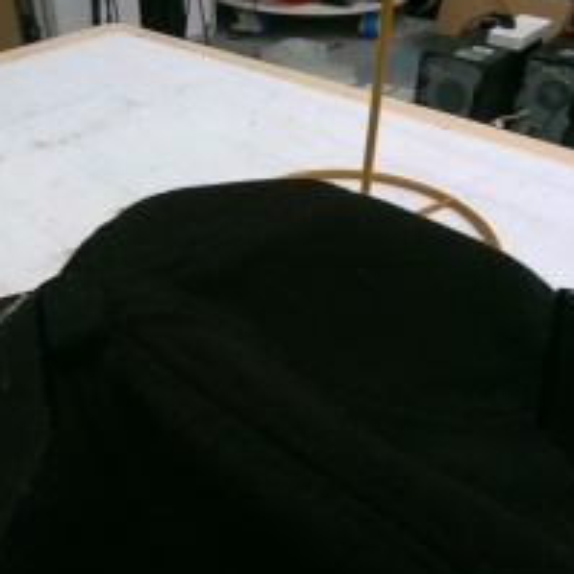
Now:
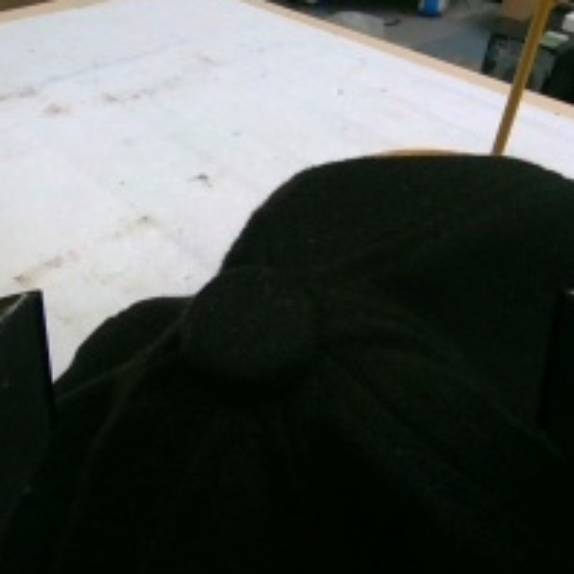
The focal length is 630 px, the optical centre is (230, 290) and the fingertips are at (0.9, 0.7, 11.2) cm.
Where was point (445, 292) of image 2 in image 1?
[242, 287]
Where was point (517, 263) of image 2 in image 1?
[302, 261]
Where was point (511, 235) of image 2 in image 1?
[298, 239]
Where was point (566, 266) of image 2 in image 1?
[344, 259]
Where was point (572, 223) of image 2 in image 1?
[346, 226]
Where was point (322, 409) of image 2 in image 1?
[115, 367]
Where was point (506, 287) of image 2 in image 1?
[293, 279]
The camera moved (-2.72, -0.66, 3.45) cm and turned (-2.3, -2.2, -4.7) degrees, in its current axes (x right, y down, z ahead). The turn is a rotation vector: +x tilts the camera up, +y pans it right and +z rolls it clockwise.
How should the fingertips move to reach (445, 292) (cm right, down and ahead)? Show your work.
Match in image 1: (242, 287)
Lens distortion: small
Corrected for the turn = (242, 287) rotated by (2.3, 2.2, 4.7) degrees = (267, 264)
Shift in x = 267 − 445 = -178 px
Pixels from centre = 267 − 230 = 37 px
Depth = (focal length × move right − pixels from centre × move ahead) / shift = (630 × (-2.72) − 37 × 3.45) / (-178) = (-1713.6 − 127.65) / (-178) = -1841.25 / (-178) = 10.3 cm
Right of the camera = (x − centre x) × depth / focal length = (445 − 230) × 10.3 / 630 = 3.5 cm
Down from the camera = (y − centre y) × depth / focal length = (292 − 290) × 10.3 / 630 = 0.0 cm
From the fingertips = (right, down, depth) − fingertips = (3.5, 0.0, 10.3) − (0.9, 0.7, 11.2) = (2.6, -0.7, -0.9) cm
Would closing now pinch that exact spot? maybe
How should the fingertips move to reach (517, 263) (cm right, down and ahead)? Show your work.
Match in image 1: (302, 261)
Lens distortion: small
Corrected for the turn = (302, 261) rotated by (2.3, 2.2, 4.7) degrees = (330, 242)
Shift in x = 330 − 517 = -187 px
Pixels from centre = 330 − 230 = 100 px
Depth = (focal length × move right − pixels from centre × move ahead) / shift = (630 × (-2.72) − 100 × 3.45) / (-187) = (-1713.6 − 345) / (-187) = -2058.6 / (-187) = 11.0 cm
Right of the camera = (x − centre x) × depth / focal length = (517 − 230) × 11.0 / 630 = 5.0 cm
Down from the camera = (y − centre y) × depth / focal length = (263 − 290) × 11.0 / 630 = -0.5 cm
From the fingertips = (right, down, depth) − fingertips = (5.0, -0.5, 11.0) − (0.9, 0.7, 11.2) = (4.1, -1.2, -0.2) cm
Would closing now pinch that exact spot? maybe
